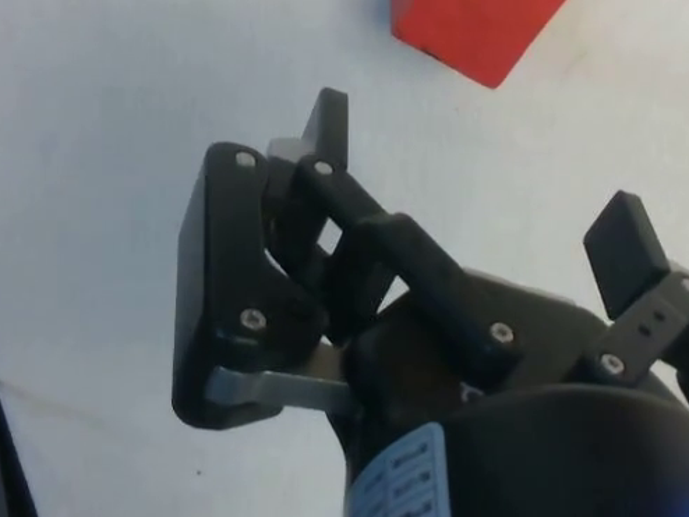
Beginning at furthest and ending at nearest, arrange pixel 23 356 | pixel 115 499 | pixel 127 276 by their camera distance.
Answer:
pixel 115 499 > pixel 23 356 > pixel 127 276

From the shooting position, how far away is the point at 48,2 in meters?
0.377

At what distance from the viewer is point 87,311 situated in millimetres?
502

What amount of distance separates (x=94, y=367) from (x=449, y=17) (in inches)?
13.08

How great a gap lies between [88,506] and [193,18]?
0.412 m

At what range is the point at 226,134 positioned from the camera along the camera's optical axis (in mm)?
417

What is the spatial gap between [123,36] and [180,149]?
0.062m

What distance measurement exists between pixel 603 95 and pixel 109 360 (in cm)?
32.9

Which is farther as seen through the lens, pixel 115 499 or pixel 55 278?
pixel 115 499

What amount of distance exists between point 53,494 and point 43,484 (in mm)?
14

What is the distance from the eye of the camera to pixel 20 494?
2.093ft

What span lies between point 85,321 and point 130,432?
10.9 cm

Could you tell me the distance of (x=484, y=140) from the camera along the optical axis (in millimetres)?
412

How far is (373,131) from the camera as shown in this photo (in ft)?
1.351

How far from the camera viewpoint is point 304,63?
38.9 centimetres

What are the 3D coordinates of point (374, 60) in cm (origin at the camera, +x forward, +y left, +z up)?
(38.6, -1.4, 9.0)

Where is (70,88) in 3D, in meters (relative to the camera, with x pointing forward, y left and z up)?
(0.405, 0.127, 0.079)

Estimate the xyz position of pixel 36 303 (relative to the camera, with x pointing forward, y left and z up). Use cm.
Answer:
(50.0, 17.8, -2.6)

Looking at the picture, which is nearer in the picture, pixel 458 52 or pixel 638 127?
pixel 458 52

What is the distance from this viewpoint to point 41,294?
495mm

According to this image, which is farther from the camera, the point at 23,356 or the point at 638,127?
the point at 23,356

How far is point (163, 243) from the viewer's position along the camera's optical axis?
46.5cm

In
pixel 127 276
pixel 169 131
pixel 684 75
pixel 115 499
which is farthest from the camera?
pixel 115 499
